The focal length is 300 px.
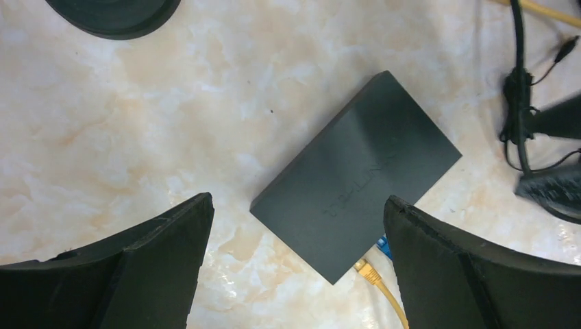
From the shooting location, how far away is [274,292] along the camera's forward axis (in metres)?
0.280

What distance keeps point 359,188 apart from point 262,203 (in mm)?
81

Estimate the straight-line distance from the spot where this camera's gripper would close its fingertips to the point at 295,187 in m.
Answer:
0.092

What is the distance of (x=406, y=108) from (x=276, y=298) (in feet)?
0.683

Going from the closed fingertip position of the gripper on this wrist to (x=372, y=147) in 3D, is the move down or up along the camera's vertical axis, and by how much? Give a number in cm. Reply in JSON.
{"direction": "up", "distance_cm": 3.4}

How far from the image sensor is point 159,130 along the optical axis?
0.247 meters

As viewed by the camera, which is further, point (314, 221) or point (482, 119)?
point (482, 119)

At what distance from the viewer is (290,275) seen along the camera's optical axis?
27.9 cm

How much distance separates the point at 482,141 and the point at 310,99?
0.170 meters

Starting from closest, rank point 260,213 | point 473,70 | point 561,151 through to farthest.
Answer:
point 260,213 → point 473,70 → point 561,151

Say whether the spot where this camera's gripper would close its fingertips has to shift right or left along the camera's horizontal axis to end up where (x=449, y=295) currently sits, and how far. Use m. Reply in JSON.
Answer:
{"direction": "right", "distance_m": 0.044}

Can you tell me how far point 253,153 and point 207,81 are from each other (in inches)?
2.82

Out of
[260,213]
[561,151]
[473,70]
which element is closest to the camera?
[260,213]

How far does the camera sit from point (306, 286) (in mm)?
282

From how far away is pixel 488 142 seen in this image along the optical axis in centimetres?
27.8

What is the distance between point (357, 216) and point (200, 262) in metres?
0.150

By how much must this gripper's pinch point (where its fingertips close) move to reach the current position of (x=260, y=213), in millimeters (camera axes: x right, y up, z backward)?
(-28, -20, -92)

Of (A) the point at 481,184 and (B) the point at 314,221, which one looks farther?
(A) the point at 481,184

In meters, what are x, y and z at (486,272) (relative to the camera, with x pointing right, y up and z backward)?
(0.044, -0.025, -0.068)

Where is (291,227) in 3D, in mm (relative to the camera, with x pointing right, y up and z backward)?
(-3, -52, -245)

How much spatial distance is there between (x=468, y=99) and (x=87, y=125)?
332 millimetres

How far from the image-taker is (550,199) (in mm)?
146

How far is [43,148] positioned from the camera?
240 mm

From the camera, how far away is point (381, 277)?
286 millimetres

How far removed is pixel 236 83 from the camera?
0.248 m

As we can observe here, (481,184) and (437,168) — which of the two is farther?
(481,184)

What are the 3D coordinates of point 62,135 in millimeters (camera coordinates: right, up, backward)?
(-191, 24, -240)
